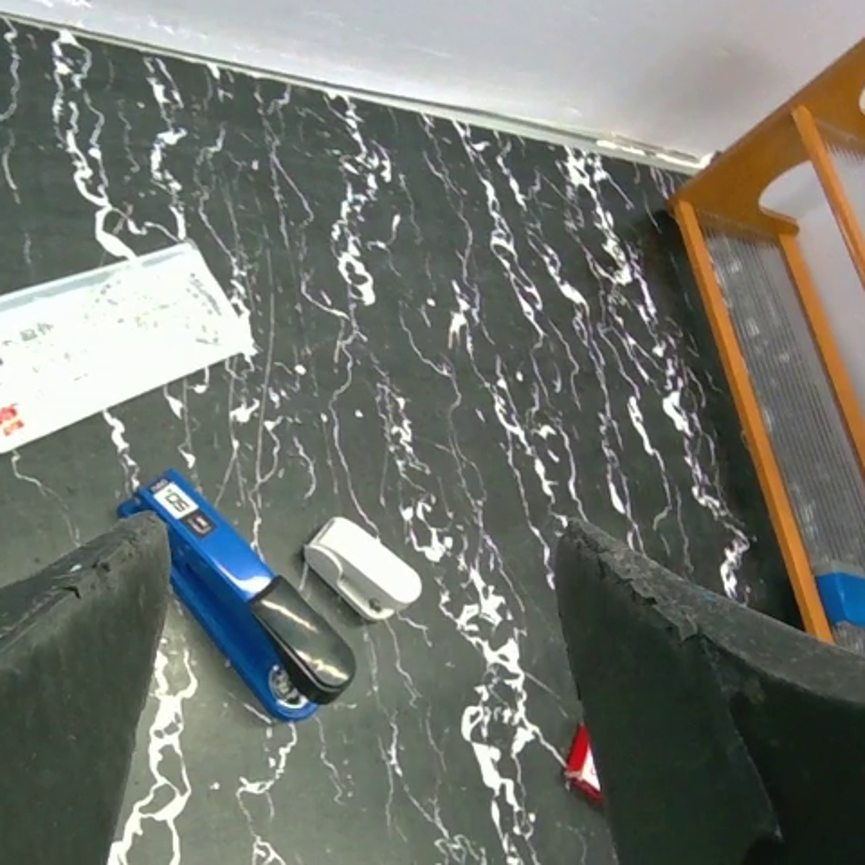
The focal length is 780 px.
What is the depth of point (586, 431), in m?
0.623
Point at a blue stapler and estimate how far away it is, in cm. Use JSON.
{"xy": [276, 638], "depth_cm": 37.9}
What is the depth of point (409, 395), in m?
0.549
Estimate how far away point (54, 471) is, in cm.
41.3
